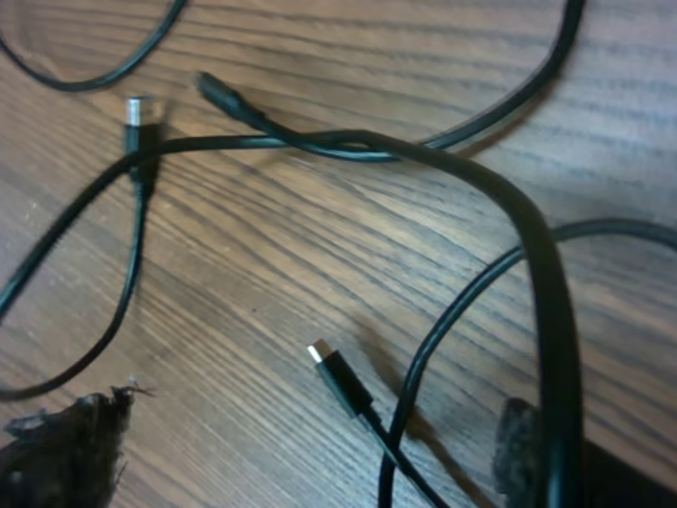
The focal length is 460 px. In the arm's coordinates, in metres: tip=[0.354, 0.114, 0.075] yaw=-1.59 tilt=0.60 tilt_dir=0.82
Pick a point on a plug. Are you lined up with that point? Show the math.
Plug: pixel (326, 360)
Where the gripper would land if lowered straight down: (415, 339)
Gap right in the image ≈ -0.028 m
Gap up in the image ≈ -0.008 m
Image right, in the arm's axes = (cos(yaw), sin(yaw)) = (cos(-1.59), sin(-1.59)) = (-0.019, -1.000)
Image up, in the arm's axes = (-sin(yaw), cos(yaw)) = (1.000, -0.019)
Move = gap right × image right + gap up × image up = -0.028 × (-0.019, -1.000) + (-0.008) × (1.000, -0.019) = (-0.007, 0.028) m
New position = tip + move = (0.354, 0.114) + (-0.007, 0.028) = (0.347, 0.142) m
Distance to move = √((-0.007)² + 0.028²) = 0.029 m
Lined up (within 0.02 m)? 0.029 ≥ 0.02, so no
